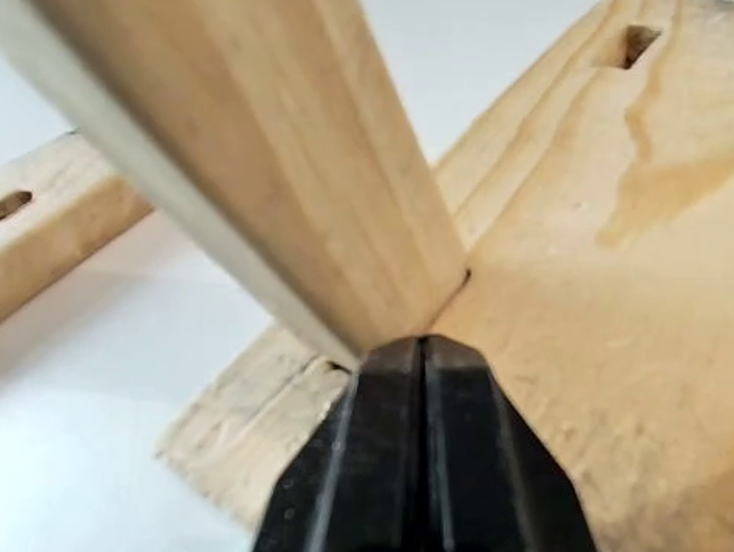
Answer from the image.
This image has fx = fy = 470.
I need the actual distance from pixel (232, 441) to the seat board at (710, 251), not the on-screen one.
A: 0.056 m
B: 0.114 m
B
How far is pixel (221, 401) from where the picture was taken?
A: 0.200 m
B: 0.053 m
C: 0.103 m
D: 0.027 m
C
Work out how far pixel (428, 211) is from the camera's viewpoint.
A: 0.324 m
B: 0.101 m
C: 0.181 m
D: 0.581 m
B
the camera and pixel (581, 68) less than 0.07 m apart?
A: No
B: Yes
A
